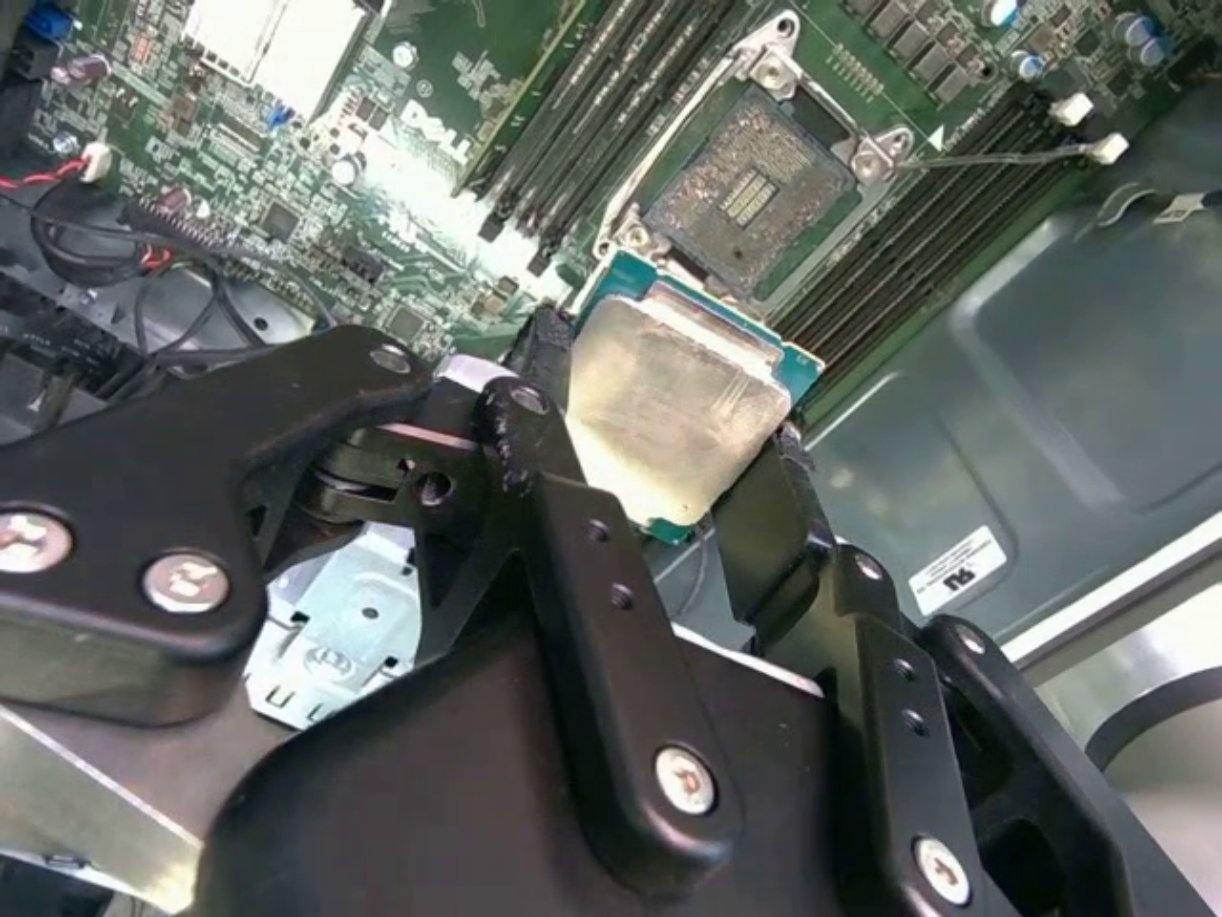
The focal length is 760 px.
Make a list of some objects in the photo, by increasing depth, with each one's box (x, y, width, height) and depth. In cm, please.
silver metal bracket: [731, 11, 71, 90]; 24.3 cm
silver metal bracket: [850, 126, 65, 59]; 26.0 cm
green motherboard: [34, 0, 1188, 355]; 27.0 cm
silver metal bracket: [615, 204, 57, 60]; 27.5 cm

